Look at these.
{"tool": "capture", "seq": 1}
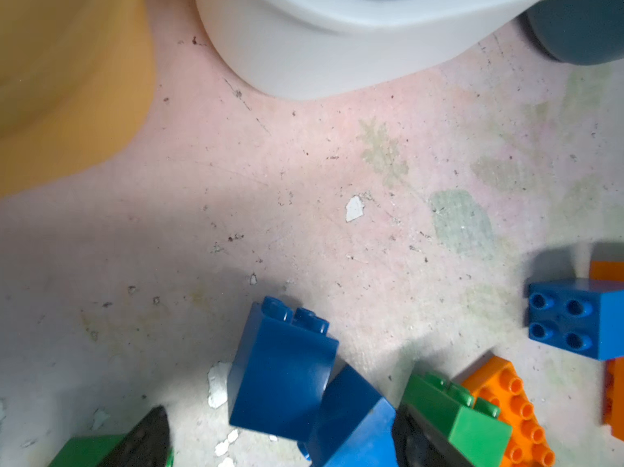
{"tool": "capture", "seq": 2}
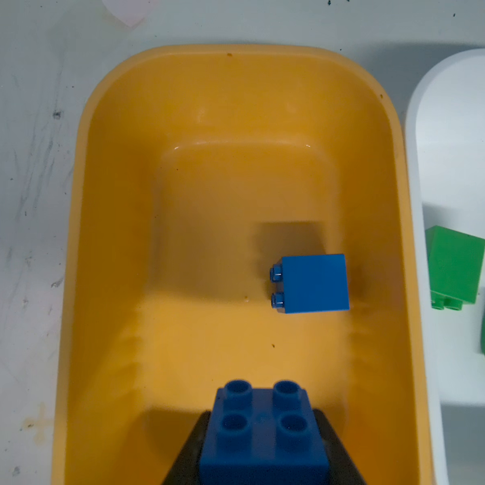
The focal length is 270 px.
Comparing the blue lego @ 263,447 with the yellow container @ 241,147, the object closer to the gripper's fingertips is the blue lego.
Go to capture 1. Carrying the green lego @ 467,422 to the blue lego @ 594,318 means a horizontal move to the right in the frame.
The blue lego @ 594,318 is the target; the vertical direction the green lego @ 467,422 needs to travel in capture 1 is up.
